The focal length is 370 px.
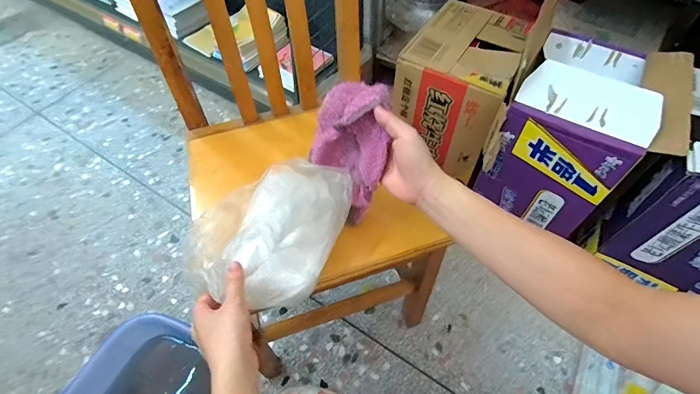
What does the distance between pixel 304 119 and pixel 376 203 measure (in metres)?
0.25

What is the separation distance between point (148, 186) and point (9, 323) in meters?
0.45

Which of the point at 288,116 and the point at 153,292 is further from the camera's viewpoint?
the point at 153,292

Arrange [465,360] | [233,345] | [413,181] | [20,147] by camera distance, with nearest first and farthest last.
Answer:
[233,345] → [413,181] → [465,360] → [20,147]

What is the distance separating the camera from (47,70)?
1.46 m

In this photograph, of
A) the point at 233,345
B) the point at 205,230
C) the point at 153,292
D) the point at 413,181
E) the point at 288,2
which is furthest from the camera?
the point at 153,292

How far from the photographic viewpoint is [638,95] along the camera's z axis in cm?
61.3

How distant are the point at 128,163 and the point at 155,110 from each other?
23.0cm

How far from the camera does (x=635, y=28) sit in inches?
36.74

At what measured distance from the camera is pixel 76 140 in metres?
1.23

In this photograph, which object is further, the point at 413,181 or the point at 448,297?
the point at 448,297

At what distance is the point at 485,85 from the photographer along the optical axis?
2.435 feet

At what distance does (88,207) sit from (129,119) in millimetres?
359

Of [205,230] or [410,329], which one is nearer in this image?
[205,230]

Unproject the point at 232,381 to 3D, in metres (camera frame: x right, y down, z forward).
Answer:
(-0.107, 0.169, 0.343)

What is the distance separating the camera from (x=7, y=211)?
107.9cm

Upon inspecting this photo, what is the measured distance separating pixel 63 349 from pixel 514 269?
38.75 inches

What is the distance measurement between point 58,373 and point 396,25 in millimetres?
1281

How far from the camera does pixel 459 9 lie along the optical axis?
2.879 feet

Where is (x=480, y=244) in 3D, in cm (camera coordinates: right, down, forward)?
(14.3, 5.2, 41.0)

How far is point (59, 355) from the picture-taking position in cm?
84.5

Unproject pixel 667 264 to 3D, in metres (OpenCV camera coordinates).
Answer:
(0.646, 0.137, 0.759)

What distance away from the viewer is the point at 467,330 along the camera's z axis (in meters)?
0.87
